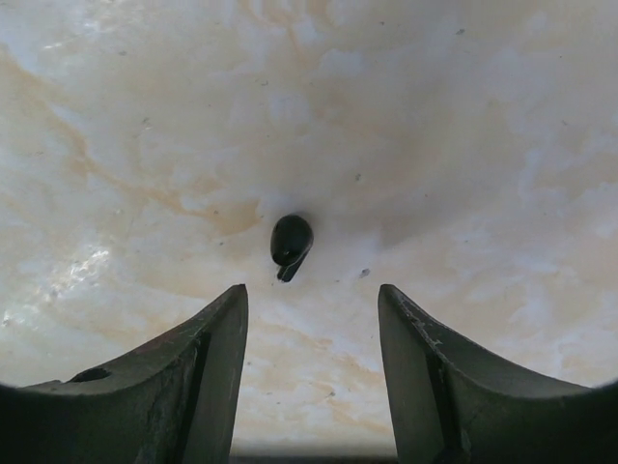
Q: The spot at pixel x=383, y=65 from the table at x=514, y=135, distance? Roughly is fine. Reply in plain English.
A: I'd say 2 in.
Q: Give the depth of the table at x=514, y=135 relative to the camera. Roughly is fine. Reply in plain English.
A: It's about 5 in away.
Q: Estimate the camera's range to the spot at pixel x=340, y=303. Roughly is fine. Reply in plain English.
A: That's 7 in.
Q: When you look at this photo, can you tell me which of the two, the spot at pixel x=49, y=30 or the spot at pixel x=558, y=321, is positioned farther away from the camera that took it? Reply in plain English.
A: the spot at pixel x=558, y=321
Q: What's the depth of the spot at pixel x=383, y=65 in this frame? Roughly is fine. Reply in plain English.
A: About 5 in from the camera.
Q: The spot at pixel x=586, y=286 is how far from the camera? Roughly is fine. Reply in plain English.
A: 7 in or so.
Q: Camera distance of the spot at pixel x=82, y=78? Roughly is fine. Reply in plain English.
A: 5 in from the camera.
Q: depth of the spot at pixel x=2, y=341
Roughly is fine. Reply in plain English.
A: 7 in.
